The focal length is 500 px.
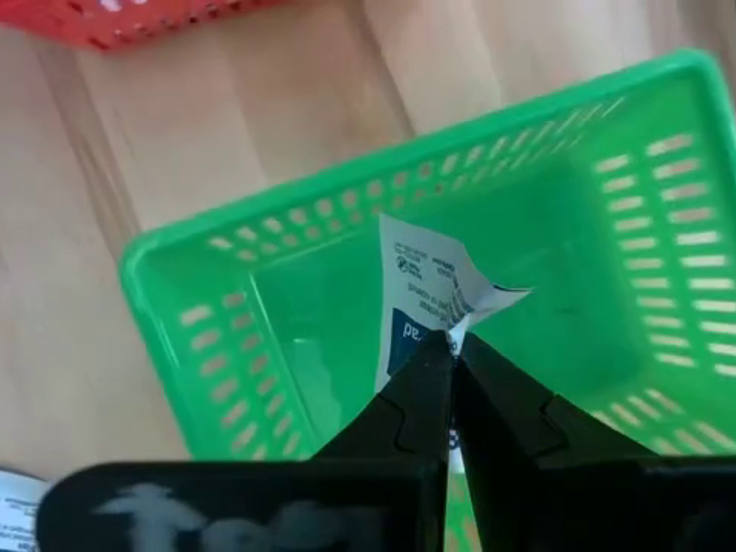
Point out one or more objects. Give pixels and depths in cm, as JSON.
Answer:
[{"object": "green basket", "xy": [661, 276], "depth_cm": 15.6}]

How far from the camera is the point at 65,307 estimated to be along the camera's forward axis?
17.4 cm

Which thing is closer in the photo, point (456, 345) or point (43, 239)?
point (456, 345)

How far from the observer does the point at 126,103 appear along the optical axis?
6.73 inches

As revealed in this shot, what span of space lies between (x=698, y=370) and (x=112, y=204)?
200 millimetres

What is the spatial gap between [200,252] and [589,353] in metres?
0.14

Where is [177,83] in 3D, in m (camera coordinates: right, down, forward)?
(-0.063, -0.064, 0.171)

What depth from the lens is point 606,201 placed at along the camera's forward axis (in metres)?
0.17

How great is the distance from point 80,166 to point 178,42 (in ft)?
0.17

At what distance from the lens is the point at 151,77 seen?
171mm

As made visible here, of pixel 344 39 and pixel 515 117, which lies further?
pixel 344 39

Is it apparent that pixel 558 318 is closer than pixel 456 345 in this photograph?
No

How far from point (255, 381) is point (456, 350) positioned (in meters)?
0.08

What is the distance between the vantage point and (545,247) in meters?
0.17

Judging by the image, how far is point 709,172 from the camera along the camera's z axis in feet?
0.41

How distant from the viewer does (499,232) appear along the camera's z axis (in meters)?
0.17

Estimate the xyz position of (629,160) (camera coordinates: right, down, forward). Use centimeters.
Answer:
(8.2, -3.6, 15.0)

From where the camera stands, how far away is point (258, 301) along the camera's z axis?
17.0 cm
